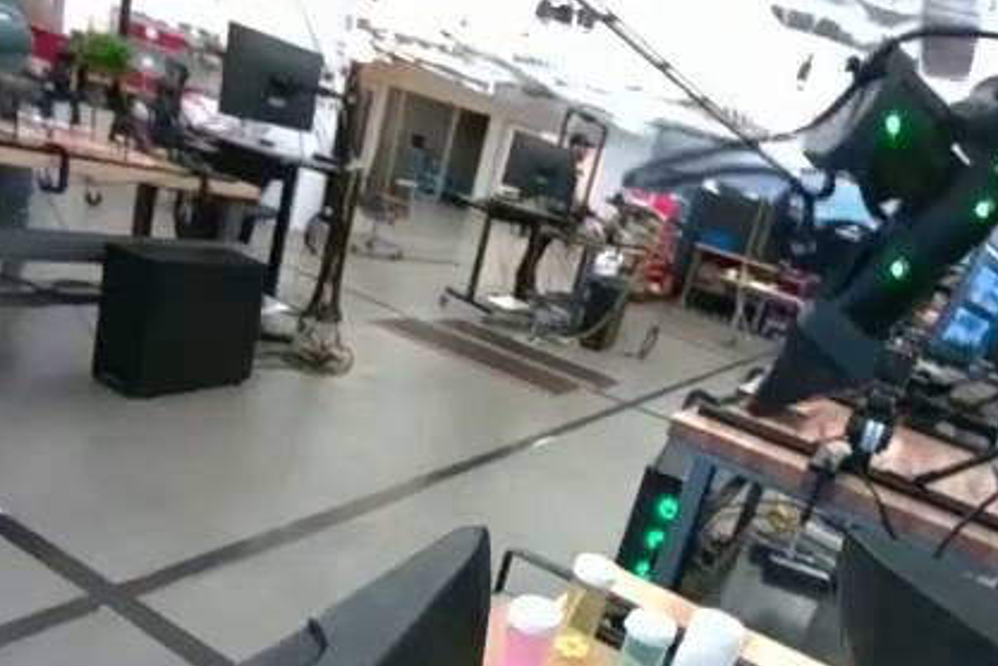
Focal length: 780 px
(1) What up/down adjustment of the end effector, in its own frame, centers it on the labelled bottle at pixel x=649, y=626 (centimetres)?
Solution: 18.5 down
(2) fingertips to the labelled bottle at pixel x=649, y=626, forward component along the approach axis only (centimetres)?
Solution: 26.0
